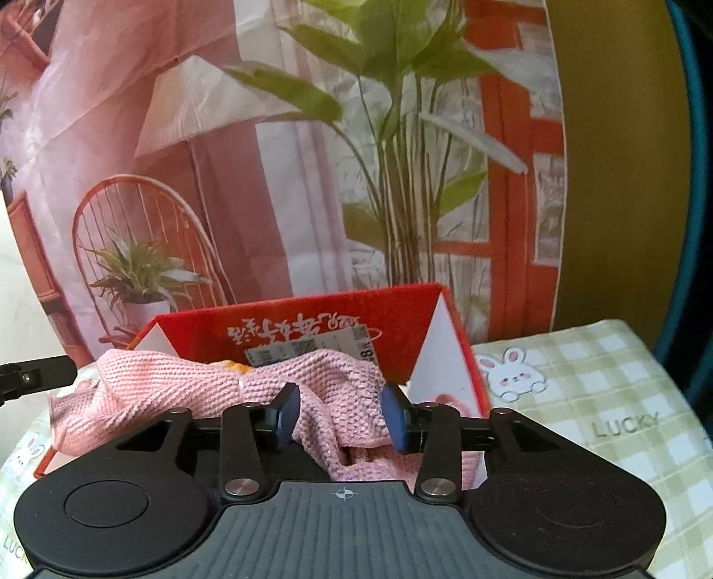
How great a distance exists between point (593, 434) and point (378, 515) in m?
0.32

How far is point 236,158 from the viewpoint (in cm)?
40.7

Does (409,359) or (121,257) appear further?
(121,257)

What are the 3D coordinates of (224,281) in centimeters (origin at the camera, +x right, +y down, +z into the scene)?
(-18.7, -4.8, 51.9)

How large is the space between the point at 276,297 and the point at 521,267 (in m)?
0.36

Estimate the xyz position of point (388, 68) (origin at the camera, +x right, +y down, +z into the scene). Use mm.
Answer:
(57, -284, 312)

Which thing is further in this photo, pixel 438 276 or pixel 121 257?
pixel 121 257

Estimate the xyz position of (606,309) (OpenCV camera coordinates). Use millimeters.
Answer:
(420, -2, 403)

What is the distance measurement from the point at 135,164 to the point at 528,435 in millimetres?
596

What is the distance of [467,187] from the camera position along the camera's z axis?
1.209 ft

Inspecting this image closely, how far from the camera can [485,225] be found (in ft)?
1.27

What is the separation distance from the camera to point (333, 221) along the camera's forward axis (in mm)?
432

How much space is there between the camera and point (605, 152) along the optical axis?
29.3cm

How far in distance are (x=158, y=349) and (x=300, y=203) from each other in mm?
257

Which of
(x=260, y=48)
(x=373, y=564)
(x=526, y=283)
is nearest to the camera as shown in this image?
(x=373, y=564)

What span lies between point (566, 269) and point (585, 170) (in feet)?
0.47

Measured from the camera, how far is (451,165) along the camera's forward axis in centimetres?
36.0

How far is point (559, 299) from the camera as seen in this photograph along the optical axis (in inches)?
16.20

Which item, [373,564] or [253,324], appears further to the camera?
[253,324]

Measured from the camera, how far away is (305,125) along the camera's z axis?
369mm

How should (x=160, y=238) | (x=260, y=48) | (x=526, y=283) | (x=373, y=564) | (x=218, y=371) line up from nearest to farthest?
(x=373, y=564), (x=218, y=371), (x=260, y=48), (x=526, y=283), (x=160, y=238)

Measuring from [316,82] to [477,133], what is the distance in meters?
0.20

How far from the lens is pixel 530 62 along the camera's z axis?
0.865 ft
